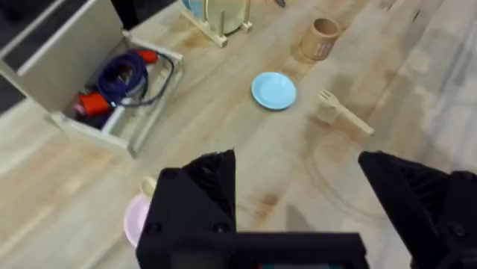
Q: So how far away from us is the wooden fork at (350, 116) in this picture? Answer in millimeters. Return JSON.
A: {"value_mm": 479}
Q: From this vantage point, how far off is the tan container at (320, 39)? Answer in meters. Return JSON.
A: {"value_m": 0.494}
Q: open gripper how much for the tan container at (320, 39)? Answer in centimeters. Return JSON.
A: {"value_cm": 5.6}
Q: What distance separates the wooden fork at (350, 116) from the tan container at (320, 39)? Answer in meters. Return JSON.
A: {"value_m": 0.150}
